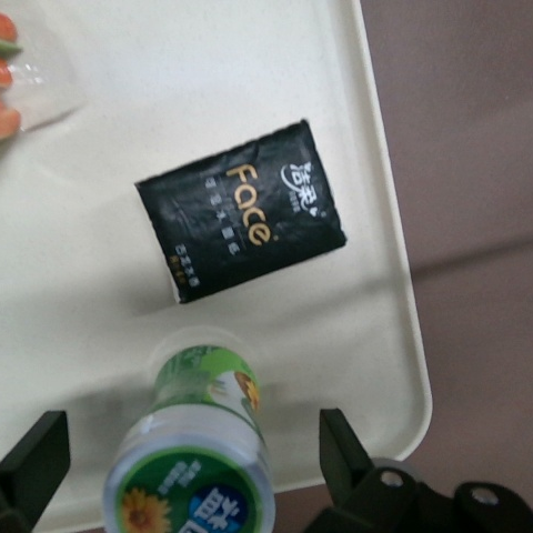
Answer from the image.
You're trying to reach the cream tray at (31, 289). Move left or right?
left

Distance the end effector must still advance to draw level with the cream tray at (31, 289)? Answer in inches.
Something like 2.2 inches.

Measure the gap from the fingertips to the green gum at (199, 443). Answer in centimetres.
Around 2.9 centimetres to the green gum at (199, 443).

